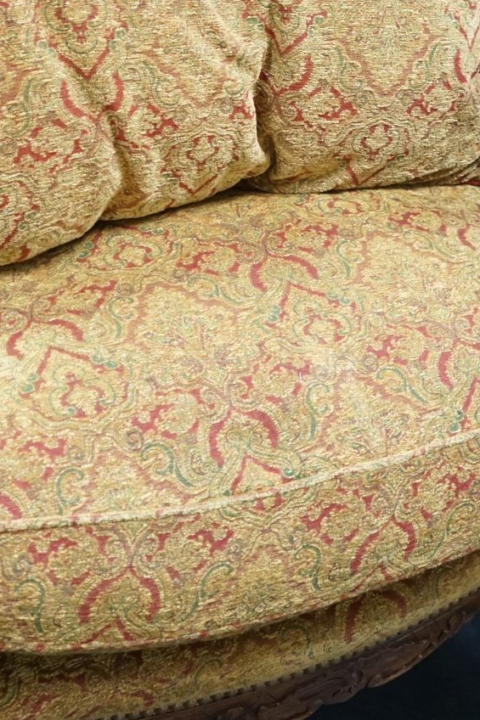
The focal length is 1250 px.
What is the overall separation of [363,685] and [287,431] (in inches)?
10.8

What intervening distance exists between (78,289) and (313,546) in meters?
0.27

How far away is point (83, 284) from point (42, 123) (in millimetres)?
134

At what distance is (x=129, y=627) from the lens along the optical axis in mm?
846

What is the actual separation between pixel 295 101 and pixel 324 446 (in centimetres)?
31

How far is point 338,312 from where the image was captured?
98 cm

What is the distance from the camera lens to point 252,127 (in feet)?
3.39

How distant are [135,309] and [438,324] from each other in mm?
235

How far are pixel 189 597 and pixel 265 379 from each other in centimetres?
16

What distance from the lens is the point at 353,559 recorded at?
0.90 meters

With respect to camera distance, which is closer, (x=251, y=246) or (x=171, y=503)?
(x=171, y=503)

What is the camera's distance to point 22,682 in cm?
89

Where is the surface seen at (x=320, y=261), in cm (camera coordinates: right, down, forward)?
(7, -8, 103)

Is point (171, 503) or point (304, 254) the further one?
point (304, 254)

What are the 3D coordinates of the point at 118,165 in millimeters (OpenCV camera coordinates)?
(-97, -155, 985)

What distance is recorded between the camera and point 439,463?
914 millimetres

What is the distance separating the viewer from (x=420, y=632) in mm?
1064

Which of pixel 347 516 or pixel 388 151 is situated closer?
pixel 347 516

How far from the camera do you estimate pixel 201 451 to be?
2.84ft

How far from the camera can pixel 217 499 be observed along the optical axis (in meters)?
0.85

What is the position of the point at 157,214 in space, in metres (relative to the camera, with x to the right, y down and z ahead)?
(-0.07, -0.12, 1.07)
